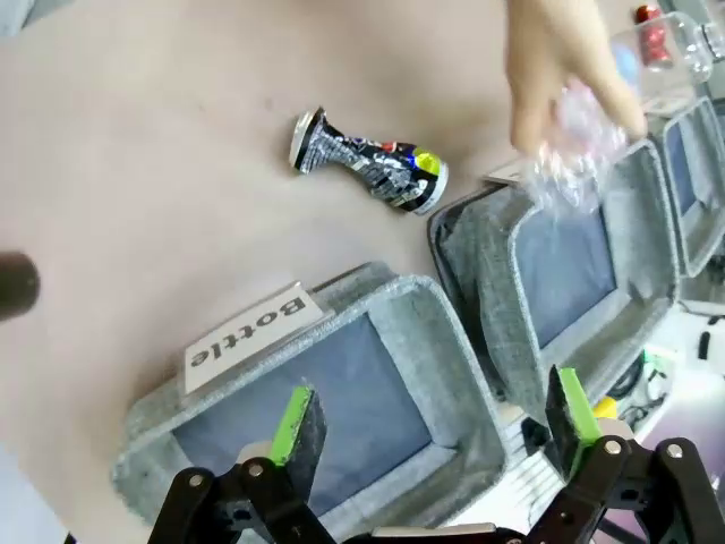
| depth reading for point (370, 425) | 14.8 inches |
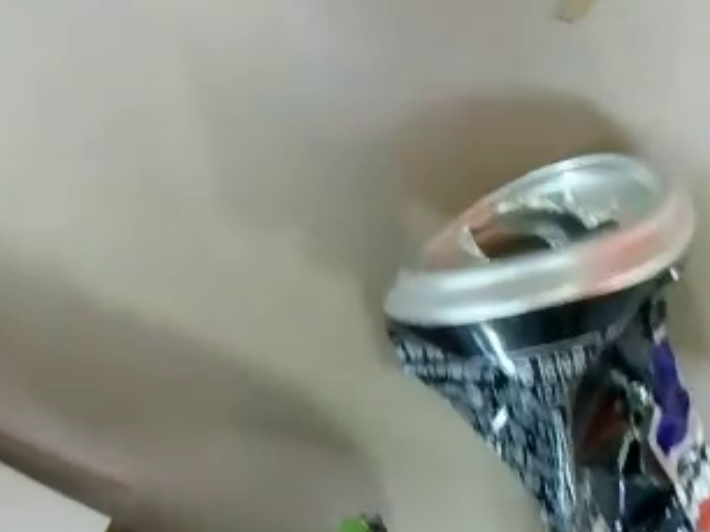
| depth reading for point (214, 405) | 7.4 inches |
